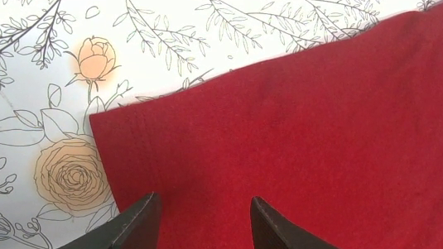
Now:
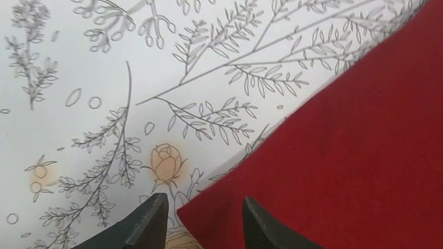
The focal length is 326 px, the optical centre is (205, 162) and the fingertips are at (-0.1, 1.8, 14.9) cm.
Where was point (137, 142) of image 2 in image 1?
[71, 21]
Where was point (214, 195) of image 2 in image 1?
[136, 115]
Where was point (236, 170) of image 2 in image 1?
[166, 99]
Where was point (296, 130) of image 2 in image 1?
[235, 84]
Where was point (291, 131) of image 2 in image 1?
[231, 84]
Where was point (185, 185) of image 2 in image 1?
[108, 93]
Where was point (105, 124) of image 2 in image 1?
out of view
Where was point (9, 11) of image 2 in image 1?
out of view
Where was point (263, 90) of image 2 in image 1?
[222, 33]
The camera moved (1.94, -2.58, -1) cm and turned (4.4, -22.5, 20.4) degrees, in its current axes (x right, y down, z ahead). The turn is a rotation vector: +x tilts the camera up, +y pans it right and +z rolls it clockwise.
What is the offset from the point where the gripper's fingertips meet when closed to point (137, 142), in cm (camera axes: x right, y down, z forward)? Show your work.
Same point in image 1: (71, 21)
Lens distortion: small
Without the rotation = (71, 21) rotated by (-4.4, 22.5, -20.4) degrees = (174, 89)
Disparity in y = 89 - 142 = -53 px
Pixels from centre = 89 - 162 = -73 px
Depth = (focal length · move down - pixels from centre · move ahead) / disparity = (326 · (-2.58) - (-73) · (-1)) / (-53) = (-841.08 - 73) / (-53) = -914.08 / (-53) = 17.2 cm
Right of the camera = (x - centre x) · depth / focal length = (137 - 205) · 17.2 / 326 = -3.6 cm
Down from the camera = (y - centre y) · depth / focal length = (142 - 162) · 17.2 / 326 = -1.1 cm
From the fingertips = (right, down, depth) - fingertips = (-3.6, -1.1, 17.2) - (-0.1, 1.8, 14.9) = (-3.5, -2.9, 2.3) cm
Is that point where the fingertips would close? no
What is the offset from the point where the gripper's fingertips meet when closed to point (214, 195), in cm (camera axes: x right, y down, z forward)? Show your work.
Same point in image 1: (136, 115)
Lens distortion: small
Without the rotation = (136, 115) rotated by (-4.4, 22.5, -20.4) degrees = (256, 144)
Disparity in y = 144 - 195 = -51 px
Pixels from centre = 144 - 162 = -18 px
Depth = (focal length · move down - pixels from centre · move ahead) / disparity = (326 · (-2.58) - (-18) · (-1)) / (-51) = (-841.08 - 18) / (-51) = -859.08 / (-51) = 16.8 cm
Right of the camera = (x - centre x) · depth / focal length = (214 - 205) · 16.8 / 326 = 0.5 cm
Down from the camera = (y - centre y) · depth / focal length = (195 - 162) · 16.8 / 326 = 1.7 cm
From the fingertips = (right, down, depth) - fingertips = (0.5, 1.7, 16.8) - (-0.1, 1.8, 14.9) = (0.6, -0.1, 1.9) cm
Is that point where the fingertips would close? maybe
